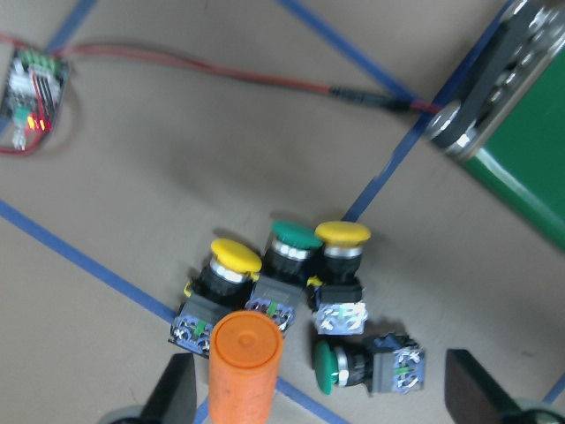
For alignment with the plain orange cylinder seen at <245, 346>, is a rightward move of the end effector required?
no
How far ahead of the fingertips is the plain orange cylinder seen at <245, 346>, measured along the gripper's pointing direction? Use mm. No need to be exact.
88 millimeters
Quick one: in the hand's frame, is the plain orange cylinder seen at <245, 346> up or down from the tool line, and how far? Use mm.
down by 35 millimeters
